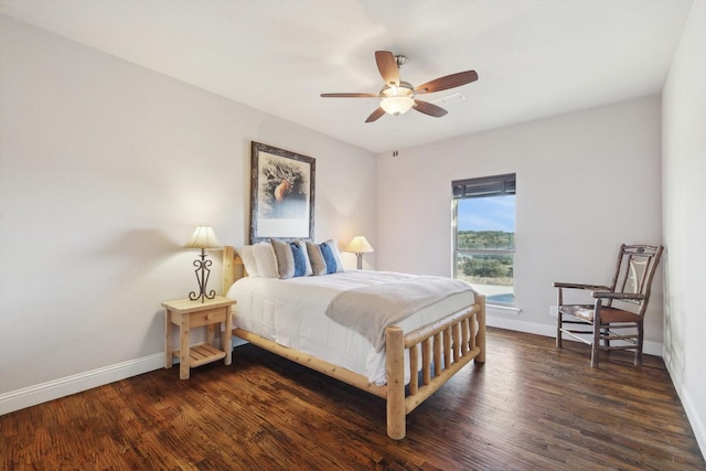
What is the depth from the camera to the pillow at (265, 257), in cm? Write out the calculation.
Edges: (261, 242), (270, 278)
Physical size across the line of sight ≈ 37.7 cm
Apparent size = √((270 − 261)² + (278 − 242)²) = 37 px
Focal length ≈ 310 px
Distance = focal length × physical size ÷ apparent size = 310 × 37.7 ÷ 37 = 315.9 cm
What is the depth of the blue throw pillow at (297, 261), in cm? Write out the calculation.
Edges: (297, 240), (301, 276)
Physical size across the line of sight ≈ 37.8 cm
Apparent size = √((301 − 297)² + (276 − 240)²) = 36 px
Distance = focal length × physical size ÷ apparent size = 310 × 37.8 ÷ 36 = 325.5 cm
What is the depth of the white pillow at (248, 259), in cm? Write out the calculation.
Edges: (243, 245), (251, 276)
Physical size across the line of sight ≈ 33.2 cm
Apparent size = √((251 − 243)² + (276 − 245)²) = 32 px
Distance = focal length × physical size ÷ apparent size = 310 × 33.2 ÷ 32 = 321.6 cm
